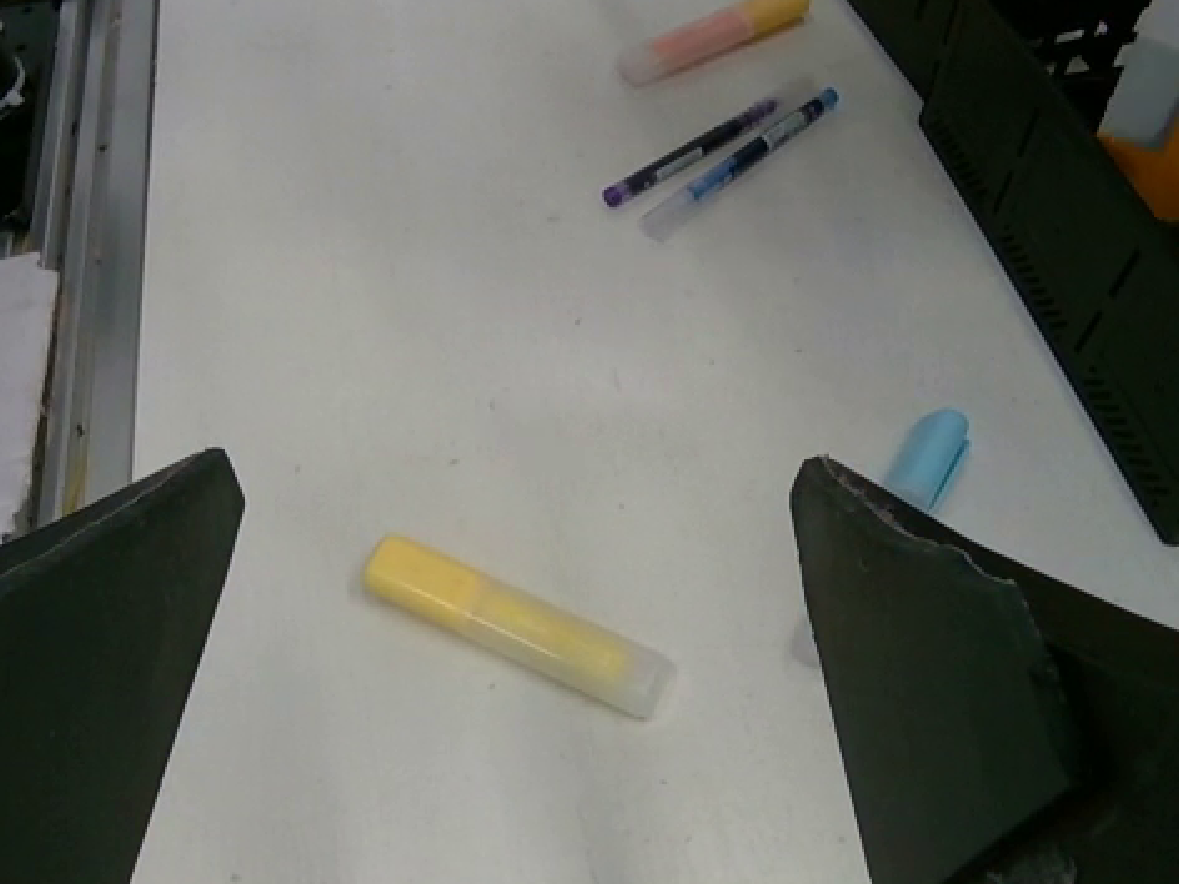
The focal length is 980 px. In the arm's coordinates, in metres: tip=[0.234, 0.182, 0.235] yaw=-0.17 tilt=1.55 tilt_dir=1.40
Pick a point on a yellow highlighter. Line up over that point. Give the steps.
Yellow highlighter: at (518, 623)
Where the gripper would land: (548, 831)
Error right in the image: about -0.011 m
Error up in the image: about 0.066 m
Image right, in the arm's axes = (cos(yaw), sin(yaw)) = (cos(-0.17), sin(-0.17)) = (0.986, -0.169)
Image up, in the arm's axes = (-sin(yaw), cos(yaw)) = (0.169, 0.986)
Move = error right * image right + error up * image up = -0.011 * (0.986, -0.169) + 0.066 * (0.169, 0.986) = (0.000, 0.067) m
Goal = tip + move = (0.234, 0.182) + (0.000, 0.067) = (0.234, 0.249) m
Distance to move = sqrt(0.000^2 + 0.067^2) = 0.067 m
Already lined up (within 0.02 m)? 0.067 >= 0.02, so no
